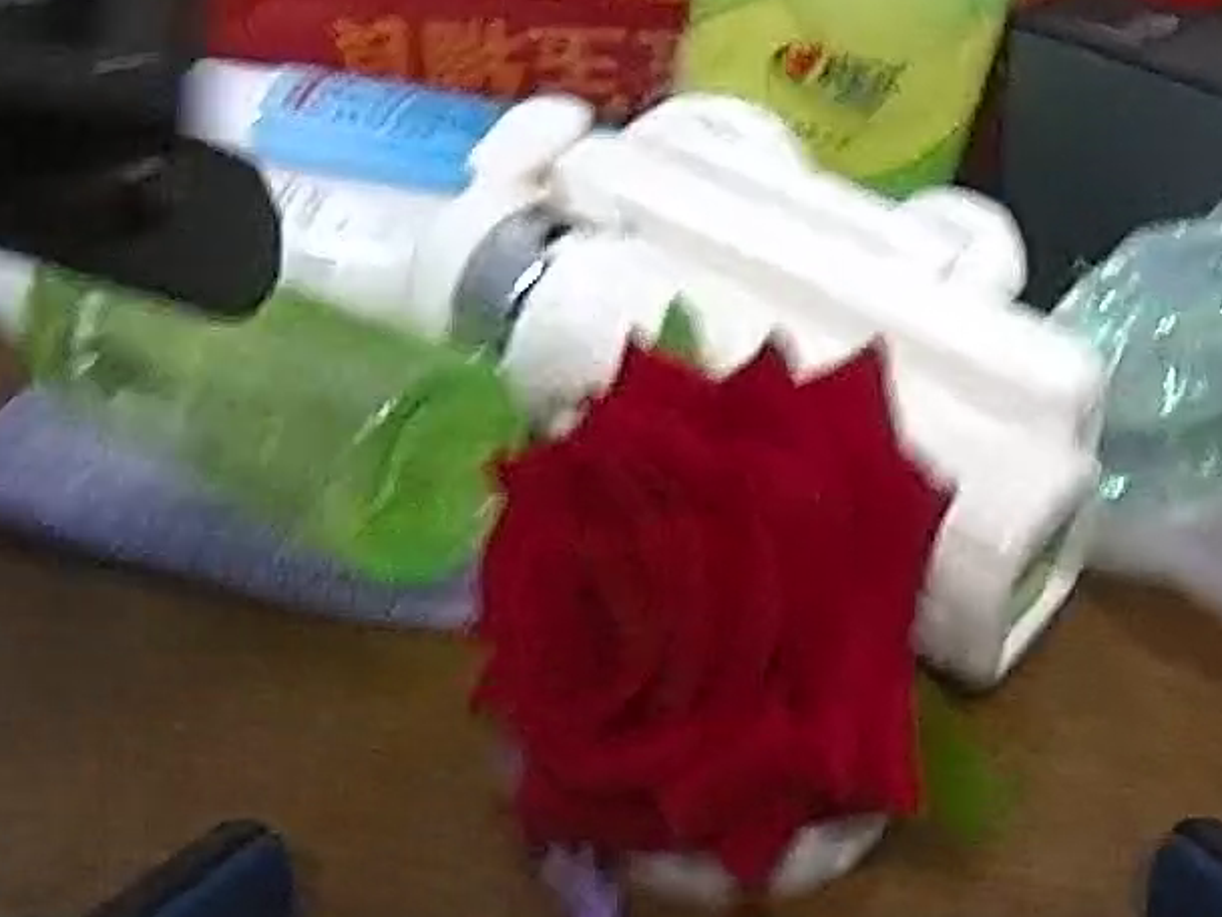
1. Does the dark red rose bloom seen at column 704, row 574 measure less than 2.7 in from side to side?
Yes
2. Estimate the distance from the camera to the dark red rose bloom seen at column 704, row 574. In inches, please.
About 5.7 in
